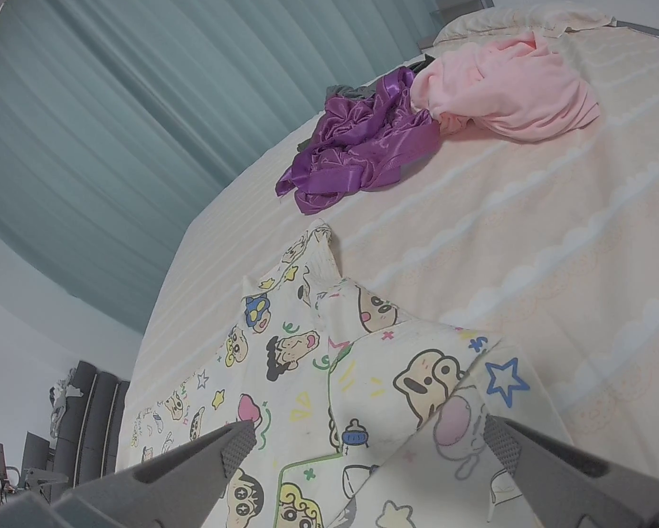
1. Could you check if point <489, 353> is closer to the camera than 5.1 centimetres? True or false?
false
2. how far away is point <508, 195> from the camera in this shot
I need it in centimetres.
about 18.4 centimetres
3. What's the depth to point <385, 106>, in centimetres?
about 34.0 centimetres
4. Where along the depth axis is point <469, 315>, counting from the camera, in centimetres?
about 14.2 centimetres
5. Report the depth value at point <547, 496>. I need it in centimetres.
about 3.1 centimetres
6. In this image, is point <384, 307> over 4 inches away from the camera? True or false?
true
